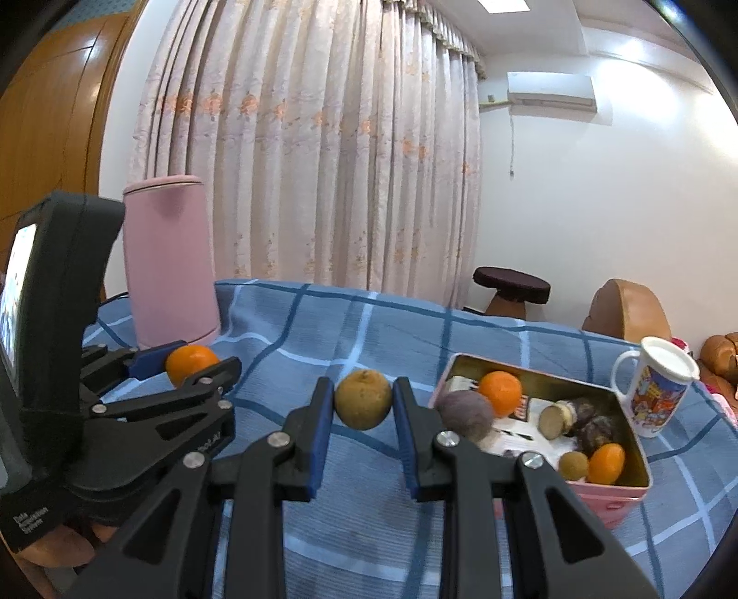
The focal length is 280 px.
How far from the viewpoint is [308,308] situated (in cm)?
38.7

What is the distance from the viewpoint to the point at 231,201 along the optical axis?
94.9cm

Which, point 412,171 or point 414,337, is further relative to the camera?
point 412,171

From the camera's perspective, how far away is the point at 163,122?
61.4 cm

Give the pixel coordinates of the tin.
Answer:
(641, 456)

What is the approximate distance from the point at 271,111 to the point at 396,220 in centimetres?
96.9

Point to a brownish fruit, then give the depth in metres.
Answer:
[363, 400], 0.110 metres

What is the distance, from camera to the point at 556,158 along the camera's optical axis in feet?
5.462

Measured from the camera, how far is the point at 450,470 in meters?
0.067

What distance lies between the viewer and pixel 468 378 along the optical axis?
0.941 ft

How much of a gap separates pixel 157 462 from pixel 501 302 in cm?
216.1

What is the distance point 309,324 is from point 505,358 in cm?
25.5

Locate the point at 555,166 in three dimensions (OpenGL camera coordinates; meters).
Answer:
(1.634, 1.247, -1.700)

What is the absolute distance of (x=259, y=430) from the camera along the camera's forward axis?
219 mm

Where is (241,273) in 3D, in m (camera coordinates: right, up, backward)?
(-0.475, 0.167, -1.061)

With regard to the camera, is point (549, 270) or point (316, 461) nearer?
point (316, 461)

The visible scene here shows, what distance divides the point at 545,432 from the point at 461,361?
0.391 feet

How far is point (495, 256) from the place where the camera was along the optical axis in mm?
2356
